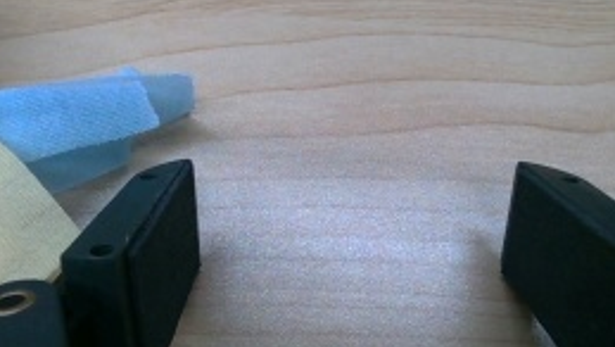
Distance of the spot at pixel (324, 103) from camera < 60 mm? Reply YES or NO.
NO
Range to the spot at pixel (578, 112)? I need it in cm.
From the lens, the spot at pixel (578, 112) is about 12 cm away.
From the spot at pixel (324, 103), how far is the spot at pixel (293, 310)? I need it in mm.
Measured in 3D, the distance from the spot at pixel (324, 103) to the spot at pixel (293, 310) is 50 mm.
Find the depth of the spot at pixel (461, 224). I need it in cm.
Along the camera's viewing axis, the spot at pixel (461, 224) is 11 cm out.
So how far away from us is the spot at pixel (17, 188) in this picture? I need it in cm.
Along the camera's viewing axis, the spot at pixel (17, 188) is 8 cm out.
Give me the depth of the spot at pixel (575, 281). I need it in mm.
Seen from the camera, the spot at pixel (575, 281) lies at a depth of 74 mm.
